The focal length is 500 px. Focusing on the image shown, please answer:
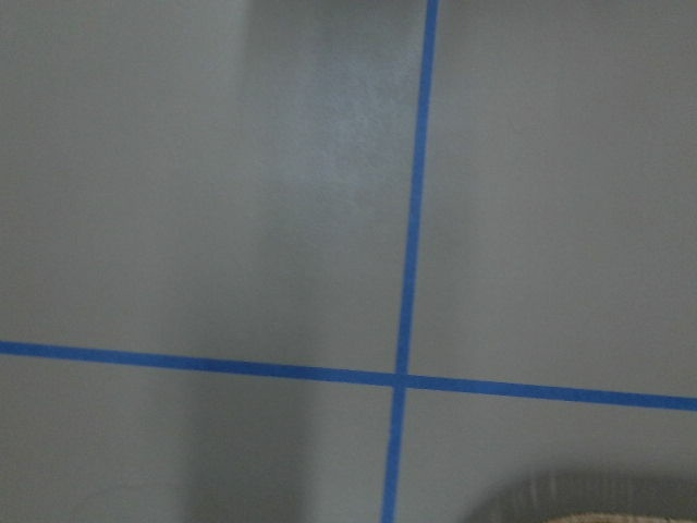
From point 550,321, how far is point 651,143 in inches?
7.18

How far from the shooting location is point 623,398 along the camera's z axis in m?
0.387

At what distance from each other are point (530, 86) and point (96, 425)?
1.471 ft

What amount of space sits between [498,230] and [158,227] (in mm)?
277

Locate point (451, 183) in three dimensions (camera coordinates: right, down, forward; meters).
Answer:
(0.086, -0.064, 0.419)

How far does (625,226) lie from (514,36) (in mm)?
193

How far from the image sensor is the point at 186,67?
43.7cm

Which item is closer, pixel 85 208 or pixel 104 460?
pixel 104 460

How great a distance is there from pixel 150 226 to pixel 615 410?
393 millimetres

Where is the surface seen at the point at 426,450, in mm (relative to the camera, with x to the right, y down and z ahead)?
(58, 143, 376)

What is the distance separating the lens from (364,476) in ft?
1.220

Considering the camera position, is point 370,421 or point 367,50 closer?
point 370,421

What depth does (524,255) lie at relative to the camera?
0.408m

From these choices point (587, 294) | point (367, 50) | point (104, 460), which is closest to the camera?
point (104, 460)

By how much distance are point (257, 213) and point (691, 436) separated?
37.9 centimetres

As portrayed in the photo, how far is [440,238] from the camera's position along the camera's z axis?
410 mm

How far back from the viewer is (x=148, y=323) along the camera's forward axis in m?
0.392

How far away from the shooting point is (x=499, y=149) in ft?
1.398

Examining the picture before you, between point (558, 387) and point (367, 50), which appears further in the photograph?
point (367, 50)

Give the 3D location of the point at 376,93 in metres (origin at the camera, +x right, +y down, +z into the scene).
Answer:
(0.024, -0.144, 0.435)

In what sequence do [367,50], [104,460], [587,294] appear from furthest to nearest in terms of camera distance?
[367,50]
[587,294]
[104,460]

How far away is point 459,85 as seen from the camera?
438 millimetres

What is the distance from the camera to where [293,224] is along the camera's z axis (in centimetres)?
41.0
